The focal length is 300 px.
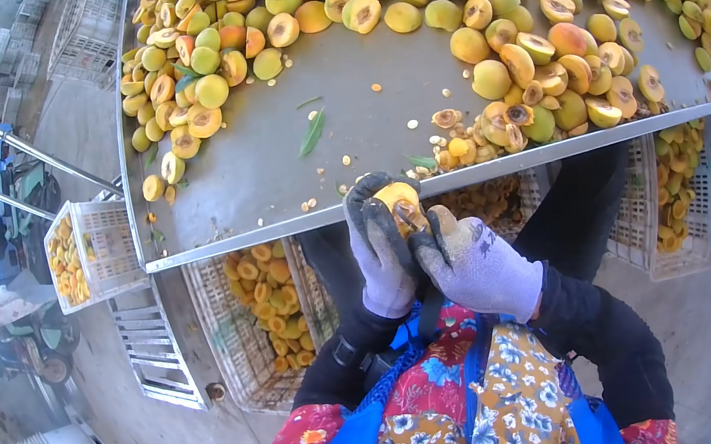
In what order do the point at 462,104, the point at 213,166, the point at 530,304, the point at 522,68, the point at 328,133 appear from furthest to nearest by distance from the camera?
the point at 213,166, the point at 328,133, the point at 462,104, the point at 522,68, the point at 530,304

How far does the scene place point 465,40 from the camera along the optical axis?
1.176 ft

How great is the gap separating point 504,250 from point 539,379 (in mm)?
121

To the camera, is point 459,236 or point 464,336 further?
point 464,336

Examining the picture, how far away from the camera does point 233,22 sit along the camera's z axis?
43.4cm

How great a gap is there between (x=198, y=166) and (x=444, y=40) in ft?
1.653

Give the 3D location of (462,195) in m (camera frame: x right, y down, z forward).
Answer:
(0.266, -0.065, 0.713)

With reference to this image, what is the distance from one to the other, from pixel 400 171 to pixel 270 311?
0.656 metres

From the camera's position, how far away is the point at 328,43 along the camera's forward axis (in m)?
0.446

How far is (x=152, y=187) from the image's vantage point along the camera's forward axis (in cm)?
53.1

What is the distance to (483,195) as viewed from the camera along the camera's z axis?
0.687 metres

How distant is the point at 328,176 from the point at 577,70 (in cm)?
43.2

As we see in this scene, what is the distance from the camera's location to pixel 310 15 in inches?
16.49

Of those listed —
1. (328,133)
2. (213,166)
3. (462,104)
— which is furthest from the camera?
(213,166)

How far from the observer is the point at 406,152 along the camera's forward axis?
1.416ft

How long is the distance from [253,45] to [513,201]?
0.692 metres

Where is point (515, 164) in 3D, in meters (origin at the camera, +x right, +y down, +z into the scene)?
(0.209, -0.073, 0.348)

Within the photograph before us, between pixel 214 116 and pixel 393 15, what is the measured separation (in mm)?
359

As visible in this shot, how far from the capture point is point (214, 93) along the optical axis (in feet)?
1.522

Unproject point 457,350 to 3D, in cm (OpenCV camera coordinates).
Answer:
(12.2, 15.1, 31.9)

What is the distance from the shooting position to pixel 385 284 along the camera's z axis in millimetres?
280

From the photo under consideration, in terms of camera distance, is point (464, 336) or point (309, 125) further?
point (309, 125)

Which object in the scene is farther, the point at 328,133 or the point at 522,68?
the point at 328,133
